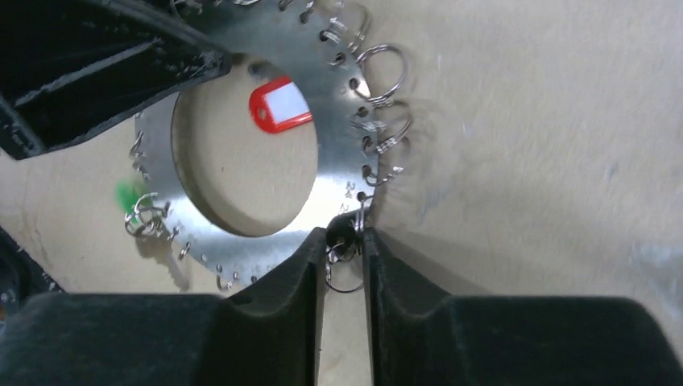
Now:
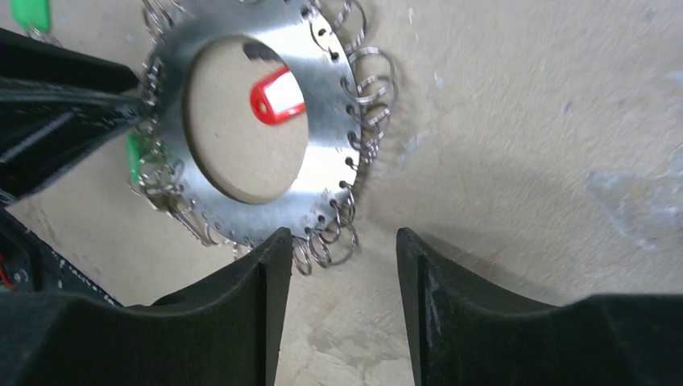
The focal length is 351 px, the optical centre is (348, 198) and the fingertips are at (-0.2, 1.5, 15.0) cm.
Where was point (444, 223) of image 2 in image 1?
[466, 285]
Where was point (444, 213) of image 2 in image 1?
[466, 274]
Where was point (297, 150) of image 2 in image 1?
[302, 173]
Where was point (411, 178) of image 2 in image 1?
[430, 234]
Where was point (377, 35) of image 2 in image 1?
[402, 79]
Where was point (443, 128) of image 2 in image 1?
[470, 182]
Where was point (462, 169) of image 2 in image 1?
[489, 228]
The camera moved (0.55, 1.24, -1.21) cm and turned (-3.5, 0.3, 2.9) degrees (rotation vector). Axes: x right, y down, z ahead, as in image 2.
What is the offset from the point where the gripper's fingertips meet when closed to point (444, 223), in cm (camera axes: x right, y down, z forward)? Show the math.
In image 1: (466, 285)
Lens distortion: small
Corrected for the turn = (466, 285) rotated by (3.5, -0.3, -2.9) degrees = (466, 257)
Shift in y = 257 − 223 = 34 px
Pixels from centre = 257 − 198 = 59 px
Depth = (focal length × move down − pixels from centre × move ahead) / shift = (351 × 1.24 − 59 × (-1.21)) / 34 = (435.24 − (-71.39)) / 34 = 506.63 / 34 = 14.9 cm
Right of the camera = (x − centre x) × depth / focal length = (444 − 348) × 14.9 / 351 = 4.1 cm
Down from the camera = (y − centre y) × depth / focal length = (223 − 198) × 14.9 / 351 = 1.1 cm
From the fingertips = (right, down, depth) − fingertips = (4.1, 1.1, 14.9) − (-0.2, 1.5, 15.0) = (4.3, -0.4, -0.1) cm
Is that point where the fingertips would close? maybe
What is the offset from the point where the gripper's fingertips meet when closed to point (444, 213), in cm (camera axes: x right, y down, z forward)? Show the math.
In image 1: (466, 274)
Lens distortion: small
Corrected for the turn = (466, 274) rotated by (3.5, -0.3, -2.9) degrees = (466, 246)
Shift in y = 246 − 213 = 33 px
Pixels from centre = 246 − 198 = 48 px
Depth = (focal length × move down − pixels from centre × move ahead) / shift = (351 × 1.24 − 48 × (-1.21)) / 33 = (435.24 − (-58.08)) / 33 = 493.32 / 33 = 14.9 cm
Right of the camera = (x − centre x) × depth / focal length = (444 − 348) × 14.9 / 351 = 4.1 cm
Down from the camera = (y − centre y) × depth / focal length = (213 − 198) × 14.9 / 351 = 0.6 cm
From the fingertips = (right, down, depth) − fingertips = (4.1, 0.6, 14.9) − (-0.2, 1.5, 15.0) = (4.3, -0.9, -0.1) cm
Is that point where the fingertips would close? maybe
